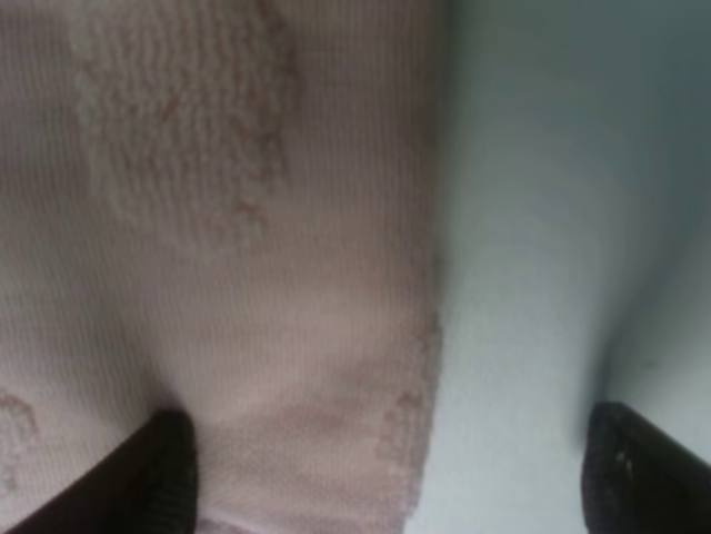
the pink towel at (222, 278) camera depth	10.3 centimetres.
the spot at pixel (113, 265) camera depth	10.1 centimetres.
the spot at pixel (574, 82) camera depth	9.3 centimetres.
the spot at pixel (490, 81) camera depth	9.2 centimetres.
the spot at pixel (262, 427) camera depth	11.6 centimetres.
